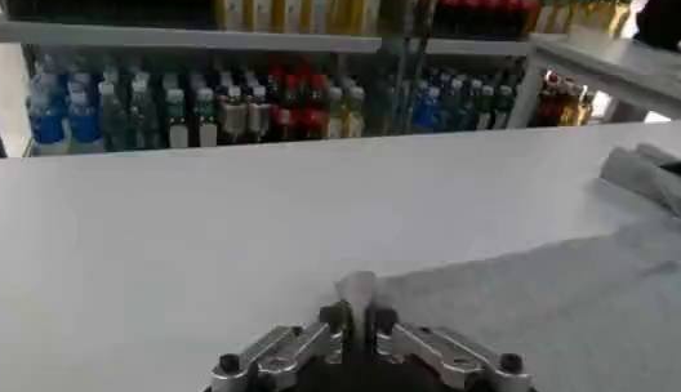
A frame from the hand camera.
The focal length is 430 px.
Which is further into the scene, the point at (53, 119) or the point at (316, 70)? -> The point at (316, 70) is the more distant one.
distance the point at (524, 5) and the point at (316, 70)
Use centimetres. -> Around 64.4cm, point to point.
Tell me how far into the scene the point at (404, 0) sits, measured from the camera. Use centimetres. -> About 111.0cm.
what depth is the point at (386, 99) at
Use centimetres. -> Maybe 126.2cm.
